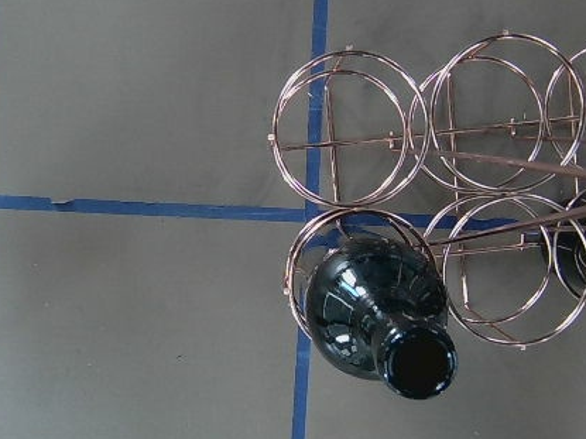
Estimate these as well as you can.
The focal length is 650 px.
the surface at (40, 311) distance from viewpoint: 48.0 cm
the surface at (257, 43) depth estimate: 47.2 cm
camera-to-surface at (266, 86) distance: 47.5 cm
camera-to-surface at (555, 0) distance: 47.5 cm
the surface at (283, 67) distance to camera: 47.4 cm
